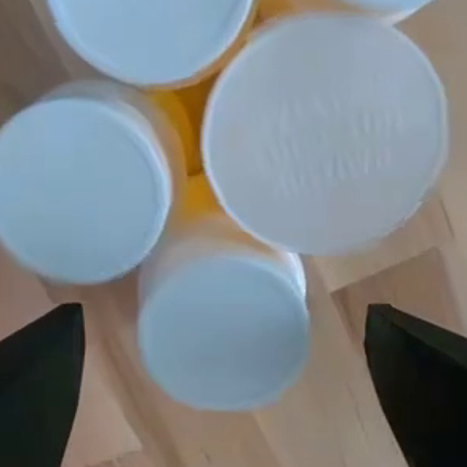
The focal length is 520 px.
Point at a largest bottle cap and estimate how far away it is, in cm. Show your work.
Pixel: (325, 131)
Edges: (202, 134), (448, 134)
Apparent size = 448 - 202 = 246 px
Real size ~ 4.5 cm
Distance from the camera = focal length * real size / apparent size = 520 * 4.5 / 246 = 9.5 cm
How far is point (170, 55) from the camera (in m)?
0.09
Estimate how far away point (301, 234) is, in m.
0.10
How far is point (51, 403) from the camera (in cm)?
8.5
